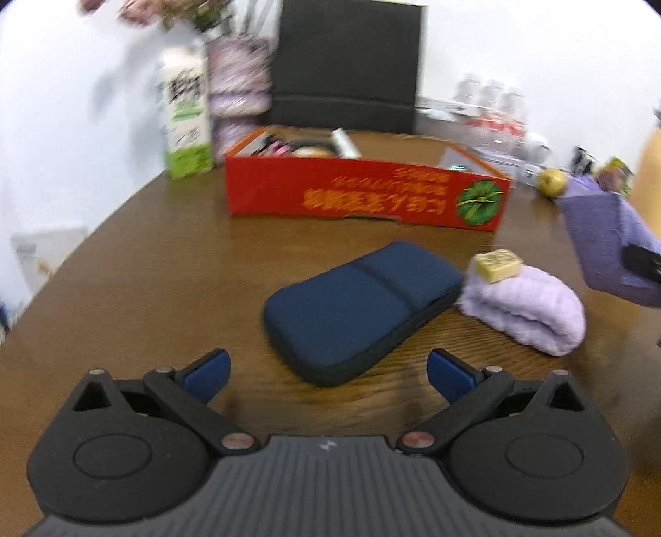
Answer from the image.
<question>The point at (x=238, y=433) and the point at (x=579, y=213): which of them is farther from the lens?</question>
<answer>point at (x=579, y=213)</answer>
<question>What's the 3D distance the point at (x=500, y=347) to the point at (x=253, y=364)? Measure in cm.</question>
<answer>16.4</answer>
<question>What distance separates the point at (x=216, y=294) from the camera? Measure in cm.</question>
<answer>22.1</answer>
